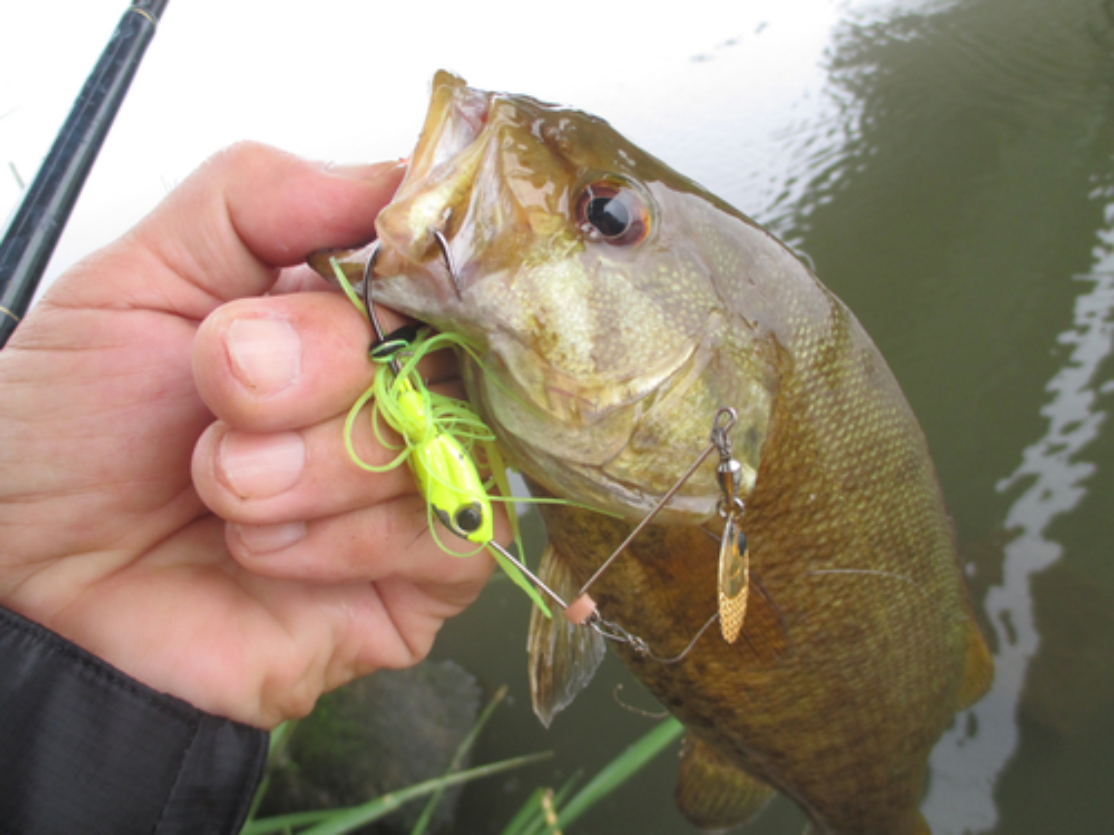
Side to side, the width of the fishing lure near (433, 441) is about 2 centimeters.
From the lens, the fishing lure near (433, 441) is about 15 centimeters away.
